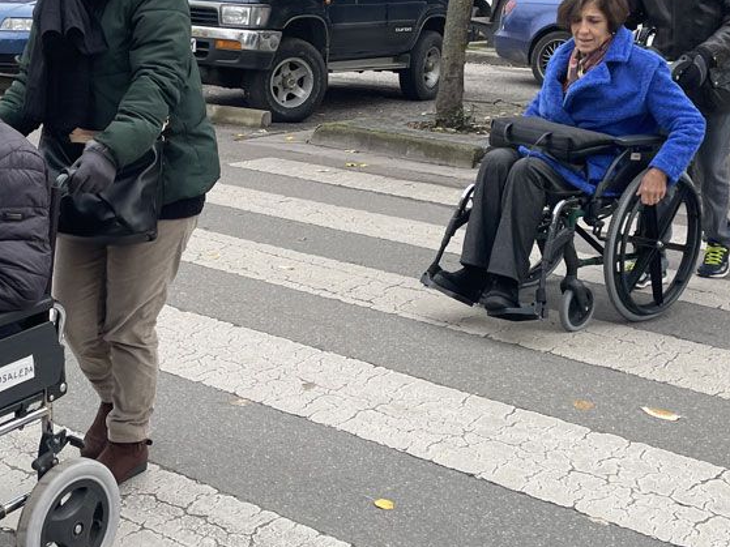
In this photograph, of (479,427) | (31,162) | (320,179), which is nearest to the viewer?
(31,162)

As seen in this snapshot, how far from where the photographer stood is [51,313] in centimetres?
325

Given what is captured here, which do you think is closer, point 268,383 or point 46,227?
point 46,227

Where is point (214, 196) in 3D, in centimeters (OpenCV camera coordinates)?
(-101, -52, 841)

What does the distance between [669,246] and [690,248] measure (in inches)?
9.7

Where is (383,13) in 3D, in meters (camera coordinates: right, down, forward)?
(0.18, -2.60, 12.60)

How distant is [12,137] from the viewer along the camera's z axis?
3.13 meters

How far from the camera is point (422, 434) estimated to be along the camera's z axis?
14.8 feet

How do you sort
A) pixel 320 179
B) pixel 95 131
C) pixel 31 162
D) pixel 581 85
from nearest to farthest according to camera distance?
pixel 31 162
pixel 95 131
pixel 581 85
pixel 320 179

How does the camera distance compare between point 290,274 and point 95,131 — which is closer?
point 95,131

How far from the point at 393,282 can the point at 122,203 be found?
10.2 feet

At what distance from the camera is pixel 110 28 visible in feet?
11.5

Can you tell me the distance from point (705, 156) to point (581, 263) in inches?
50.7

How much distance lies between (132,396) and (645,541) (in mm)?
1575

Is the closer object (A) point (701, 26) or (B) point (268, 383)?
(B) point (268, 383)

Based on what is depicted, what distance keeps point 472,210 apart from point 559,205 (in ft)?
1.22

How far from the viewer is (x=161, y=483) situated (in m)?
4.00

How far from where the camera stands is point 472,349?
5.45 metres

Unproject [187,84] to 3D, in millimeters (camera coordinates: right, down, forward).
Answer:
(-517, -552, 3628)

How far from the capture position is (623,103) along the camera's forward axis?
18.6 ft

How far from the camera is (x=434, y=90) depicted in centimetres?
1398

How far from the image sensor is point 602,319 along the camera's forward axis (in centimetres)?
602

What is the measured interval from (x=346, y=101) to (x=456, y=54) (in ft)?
8.55
